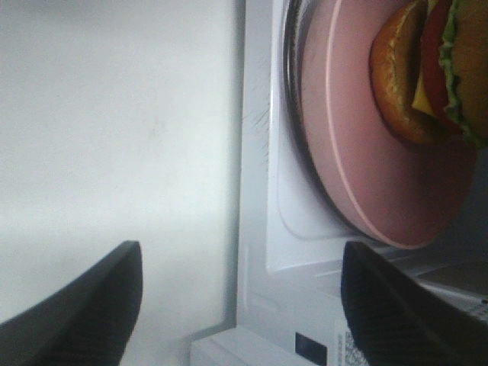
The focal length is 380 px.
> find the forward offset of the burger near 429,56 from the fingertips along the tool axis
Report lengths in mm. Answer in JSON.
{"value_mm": 147}
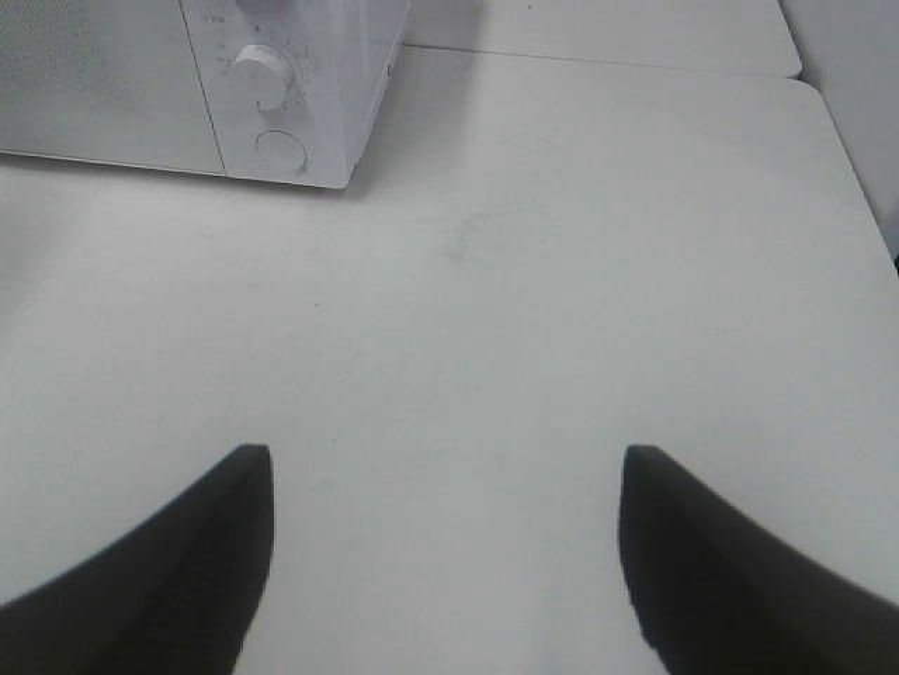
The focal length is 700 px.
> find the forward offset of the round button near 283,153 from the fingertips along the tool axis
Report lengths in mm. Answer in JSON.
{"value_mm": 412}
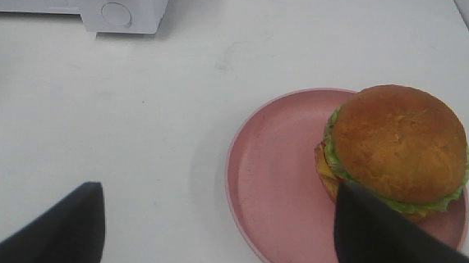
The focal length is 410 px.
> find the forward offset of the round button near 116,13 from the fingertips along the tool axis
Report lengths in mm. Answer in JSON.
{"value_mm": 409}
